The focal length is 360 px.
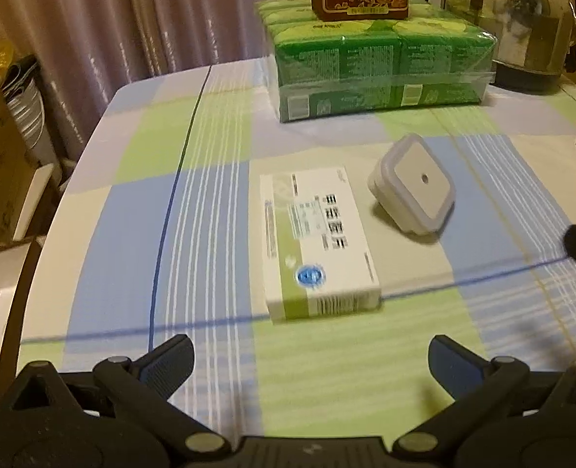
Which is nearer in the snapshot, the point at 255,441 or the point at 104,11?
the point at 255,441

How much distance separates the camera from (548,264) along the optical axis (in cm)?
22.9

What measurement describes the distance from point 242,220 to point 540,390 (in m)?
0.243

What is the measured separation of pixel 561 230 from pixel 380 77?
0.764ft

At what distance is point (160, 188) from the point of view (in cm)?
32.4

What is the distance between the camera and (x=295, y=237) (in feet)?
0.776

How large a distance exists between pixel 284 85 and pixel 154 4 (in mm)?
1049

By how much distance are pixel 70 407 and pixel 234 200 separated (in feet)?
0.814

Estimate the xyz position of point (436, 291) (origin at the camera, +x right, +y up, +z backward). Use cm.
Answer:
(9.8, -3.8, -22.7)

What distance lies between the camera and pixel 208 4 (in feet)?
3.540

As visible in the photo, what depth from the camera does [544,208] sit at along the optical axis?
0.268m

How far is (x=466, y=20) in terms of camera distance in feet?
1.322

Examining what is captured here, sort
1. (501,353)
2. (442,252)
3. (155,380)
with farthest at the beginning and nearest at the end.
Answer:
1. (442,252)
2. (501,353)
3. (155,380)

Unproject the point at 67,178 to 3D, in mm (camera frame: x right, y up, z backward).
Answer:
(-875, 228, -1242)

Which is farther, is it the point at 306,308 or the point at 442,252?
the point at 442,252

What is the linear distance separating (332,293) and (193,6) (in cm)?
126.8

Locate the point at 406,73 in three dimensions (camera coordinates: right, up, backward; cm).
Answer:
(12.3, 17.3, -34.8)

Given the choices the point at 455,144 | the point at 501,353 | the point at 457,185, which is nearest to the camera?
the point at 501,353

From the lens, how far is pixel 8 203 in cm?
79.2

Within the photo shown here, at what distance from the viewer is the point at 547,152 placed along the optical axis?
0.323 m

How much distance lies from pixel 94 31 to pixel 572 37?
136.1 cm

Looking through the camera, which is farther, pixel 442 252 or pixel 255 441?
pixel 442 252

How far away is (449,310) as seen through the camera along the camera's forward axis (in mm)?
216
